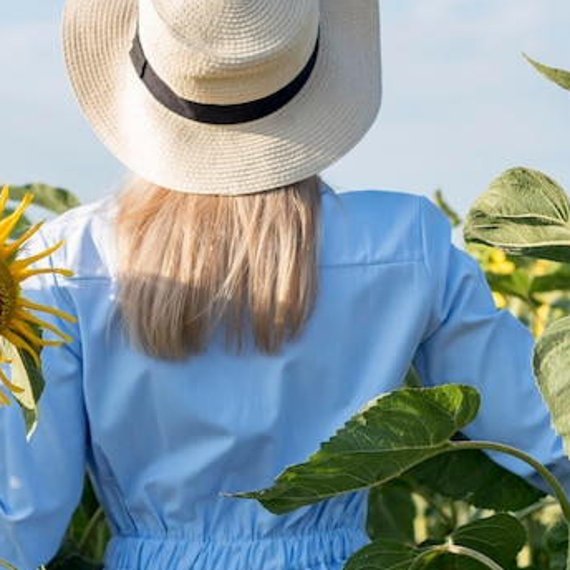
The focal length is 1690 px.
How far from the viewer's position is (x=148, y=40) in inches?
76.0

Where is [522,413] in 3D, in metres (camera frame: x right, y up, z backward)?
(0.27, -0.15, -1.95)

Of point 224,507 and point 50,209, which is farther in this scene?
point 50,209

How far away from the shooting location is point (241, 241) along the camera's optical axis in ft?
6.11

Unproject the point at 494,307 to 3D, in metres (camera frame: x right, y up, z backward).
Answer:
(0.24, -0.03, -1.98)

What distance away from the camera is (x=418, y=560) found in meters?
1.86

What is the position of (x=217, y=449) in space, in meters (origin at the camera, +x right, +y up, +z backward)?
(-0.08, -0.19, -1.90)

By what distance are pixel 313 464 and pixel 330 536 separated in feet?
1.12

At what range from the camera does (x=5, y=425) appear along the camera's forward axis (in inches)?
74.7

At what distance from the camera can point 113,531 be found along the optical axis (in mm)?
2069

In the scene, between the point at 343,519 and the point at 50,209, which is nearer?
the point at 343,519

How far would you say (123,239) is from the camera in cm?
190

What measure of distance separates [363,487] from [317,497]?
8 cm

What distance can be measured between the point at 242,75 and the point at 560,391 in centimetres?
54

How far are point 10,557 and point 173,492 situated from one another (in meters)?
0.20

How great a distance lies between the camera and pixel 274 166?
1.89 metres

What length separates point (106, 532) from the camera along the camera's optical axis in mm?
2801

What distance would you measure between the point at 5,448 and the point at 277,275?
364 millimetres

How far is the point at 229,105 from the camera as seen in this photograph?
6.28 feet

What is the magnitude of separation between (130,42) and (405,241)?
0.42 metres
